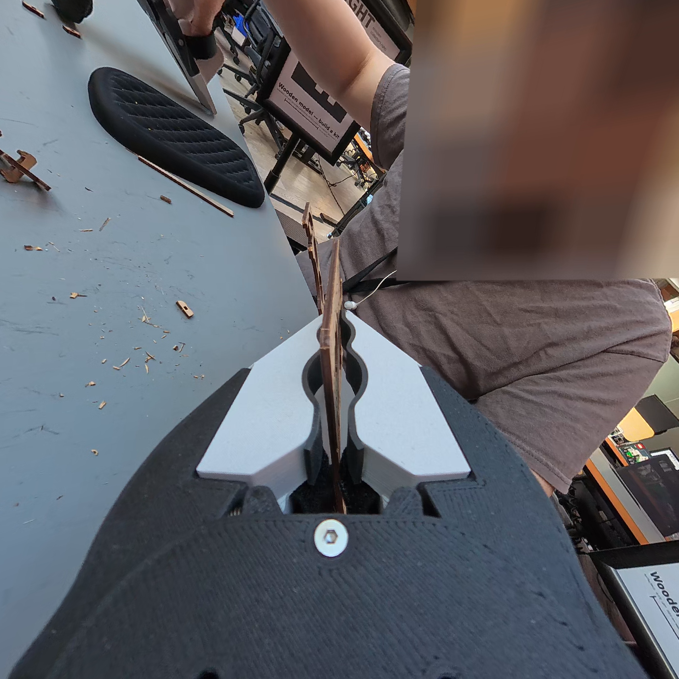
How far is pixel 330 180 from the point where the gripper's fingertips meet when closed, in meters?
3.862

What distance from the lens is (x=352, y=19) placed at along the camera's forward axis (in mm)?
404

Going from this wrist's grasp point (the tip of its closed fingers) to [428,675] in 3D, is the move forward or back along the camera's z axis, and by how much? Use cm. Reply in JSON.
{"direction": "back", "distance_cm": 11.6}

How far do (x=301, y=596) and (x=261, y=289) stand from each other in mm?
283

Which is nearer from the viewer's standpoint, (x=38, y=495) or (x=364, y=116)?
(x=38, y=495)

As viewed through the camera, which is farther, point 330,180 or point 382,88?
point 330,180

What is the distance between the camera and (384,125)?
0.438 meters

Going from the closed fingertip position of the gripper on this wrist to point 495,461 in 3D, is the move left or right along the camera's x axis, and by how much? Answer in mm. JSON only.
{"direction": "right", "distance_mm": 37}

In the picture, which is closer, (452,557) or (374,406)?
(452,557)

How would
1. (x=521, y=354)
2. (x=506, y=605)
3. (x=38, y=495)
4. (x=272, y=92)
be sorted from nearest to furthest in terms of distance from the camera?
(x=506, y=605) < (x=38, y=495) < (x=521, y=354) < (x=272, y=92)

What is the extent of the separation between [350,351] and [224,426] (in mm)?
50

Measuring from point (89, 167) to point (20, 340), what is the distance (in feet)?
0.548

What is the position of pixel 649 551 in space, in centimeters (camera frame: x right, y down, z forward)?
(47.3, 32.4, 43.5)

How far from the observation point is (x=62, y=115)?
0.237 metres

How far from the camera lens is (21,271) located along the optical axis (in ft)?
0.522

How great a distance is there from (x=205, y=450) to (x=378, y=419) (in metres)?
0.044

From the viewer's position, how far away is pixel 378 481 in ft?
0.231

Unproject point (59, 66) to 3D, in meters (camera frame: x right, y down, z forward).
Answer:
(-0.261, -0.254, 0.265)

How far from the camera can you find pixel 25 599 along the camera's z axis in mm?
106

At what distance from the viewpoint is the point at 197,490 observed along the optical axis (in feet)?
0.201

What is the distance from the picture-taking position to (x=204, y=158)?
1.055 feet

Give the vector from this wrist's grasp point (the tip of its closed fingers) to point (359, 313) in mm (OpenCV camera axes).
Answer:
(30, -25, 269)

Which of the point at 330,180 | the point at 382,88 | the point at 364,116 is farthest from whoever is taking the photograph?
the point at 330,180

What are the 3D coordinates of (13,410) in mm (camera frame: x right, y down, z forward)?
(-148, 32, 129)

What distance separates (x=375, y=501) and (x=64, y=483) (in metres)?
0.188

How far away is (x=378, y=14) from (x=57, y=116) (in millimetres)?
712

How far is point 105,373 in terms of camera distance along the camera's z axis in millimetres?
162
